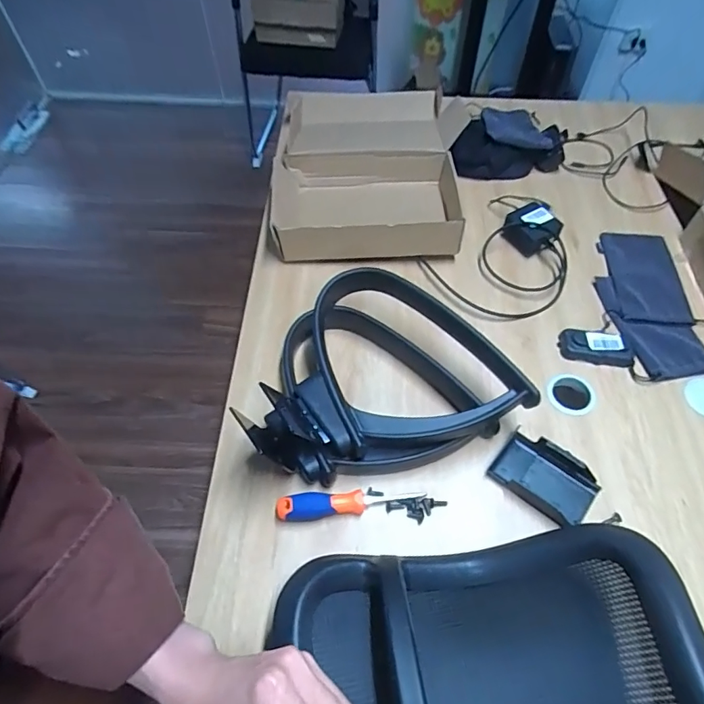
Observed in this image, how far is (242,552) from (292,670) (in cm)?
29.6

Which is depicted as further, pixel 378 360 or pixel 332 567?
pixel 378 360

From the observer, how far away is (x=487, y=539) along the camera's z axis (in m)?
0.565

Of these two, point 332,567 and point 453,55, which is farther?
point 453,55

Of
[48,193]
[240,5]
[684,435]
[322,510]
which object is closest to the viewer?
[322,510]

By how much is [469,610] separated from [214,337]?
1477mm

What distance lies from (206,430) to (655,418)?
126.4 cm

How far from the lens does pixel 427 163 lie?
3.100 feet

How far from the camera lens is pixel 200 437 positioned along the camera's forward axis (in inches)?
59.88

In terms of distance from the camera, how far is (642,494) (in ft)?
1.949

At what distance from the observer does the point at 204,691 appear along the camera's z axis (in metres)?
0.291

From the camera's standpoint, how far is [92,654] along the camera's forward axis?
29.7 cm

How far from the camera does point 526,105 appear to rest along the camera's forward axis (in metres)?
1.175

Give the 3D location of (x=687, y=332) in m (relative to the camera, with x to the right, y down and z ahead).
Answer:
(0.534, -0.029, 0.741)

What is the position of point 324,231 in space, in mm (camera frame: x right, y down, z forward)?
(-44, -199, 817)

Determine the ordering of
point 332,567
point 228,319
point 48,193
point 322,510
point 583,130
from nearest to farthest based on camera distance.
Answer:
point 332,567 → point 322,510 → point 583,130 → point 228,319 → point 48,193

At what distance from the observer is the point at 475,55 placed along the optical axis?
8.083 ft

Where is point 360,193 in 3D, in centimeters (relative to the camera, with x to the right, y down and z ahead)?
(1.9, -31.6, 98.8)

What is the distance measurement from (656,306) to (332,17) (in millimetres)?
1847

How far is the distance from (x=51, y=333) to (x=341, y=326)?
1.565 meters

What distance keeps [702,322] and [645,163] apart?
423 millimetres

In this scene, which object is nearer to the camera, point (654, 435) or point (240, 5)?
point (654, 435)

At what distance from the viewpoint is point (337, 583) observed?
48.6 centimetres
